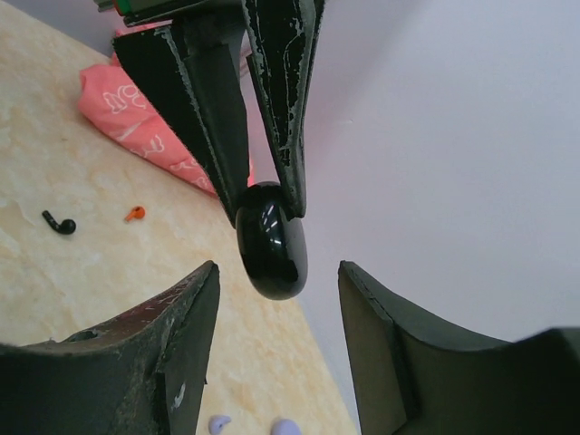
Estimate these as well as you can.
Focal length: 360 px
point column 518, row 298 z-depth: 0.531m.
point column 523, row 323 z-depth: 0.526m.
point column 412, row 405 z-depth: 0.068m.
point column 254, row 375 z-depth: 0.471m.
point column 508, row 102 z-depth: 0.554m.
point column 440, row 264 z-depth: 0.588m.
